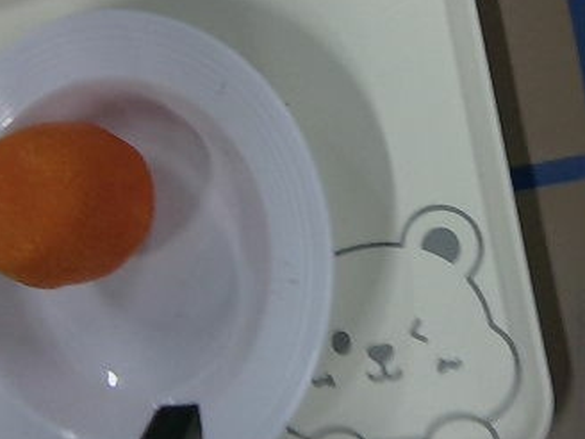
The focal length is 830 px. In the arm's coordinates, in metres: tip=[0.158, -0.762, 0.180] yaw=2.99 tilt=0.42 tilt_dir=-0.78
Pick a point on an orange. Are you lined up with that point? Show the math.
Orange: at (56, 206)
Going straight down, the gripper lands at: (577, 315)
Offset right in the picture ≈ -0.194 m
Offset up in the picture ≈ 0.047 m
Picture right, in the arm's axes = (cos(yaw), sin(yaw)) = (cos(2.99), sin(2.99)) = (-0.989, 0.151)
Picture up, in the arm's axes = (-sin(yaw), cos(yaw)) = (-0.151, -0.989)
Move = offset right × picture right + offset up × picture up = -0.194 × (-0.989, 0.151) + 0.047 × (-0.151, -0.989) = (0.185, -0.076) m
Target = tip + move = (0.158, -0.762) + (0.185, -0.076) = (0.343, -0.838) m
Length of the move = √(0.185² + (-0.076)²) = 0.200 m
Lined up (within 0.02 m)? 0.200 ≥ 0.02, so no
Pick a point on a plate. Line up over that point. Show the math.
Plate: at (270, 277)
Going straight down, the gripper lands at: (577, 315)
Offset right in the picture ≈ -0.129 m
Offset up in the picture ≈ 0.016 m
Picture right, in the arm's axes = (cos(yaw), sin(yaw)) = (cos(2.99), sin(2.99)) = (-0.989, 0.151)
Picture up, in the arm's axes = (-sin(yaw), cos(yaw)) = (-0.151, -0.989)
Move = offset right × picture right + offset up × picture up = -0.129 × (-0.989, 0.151) + 0.016 × (-0.151, -0.989) = (0.125, -0.035) m
Target = tip + move = (0.158, -0.762) + (0.125, -0.035) = (0.283, -0.797) m
Length of the move = √(0.125² + (-0.035)²) = 0.130 m
Already lined up (within 0.02 m)? 0.130 ≥ 0.02, so no
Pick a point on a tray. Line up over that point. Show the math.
Tray: at (421, 29)
Going straight down, the gripper lands at: (577, 315)
Offset right in the picture ≈ -0.058 m
Offset up in the picture ≈ 0.120 m
Picture right, in the arm's axes = (cos(yaw), sin(yaw)) = (cos(2.99), sin(2.99)) = (-0.989, 0.151)
Picture up, in the arm's axes = (-sin(yaw), cos(yaw)) = (-0.151, -0.989)
Move = offset right × picture right + offset up × picture up = -0.058 × (-0.989, 0.151) + 0.120 × (-0.151, -0.989) = (0.039, -0.127) m
Target = tip + move = (0.158, -0.762) + (0.039, -0.127) = (0.197, -0.889) m
Length of the move = √(0.039² + (-0.127)²) = 0.133 m
Already lined up (within 0.02 m)? 0.133 ≥ 0.02, so no
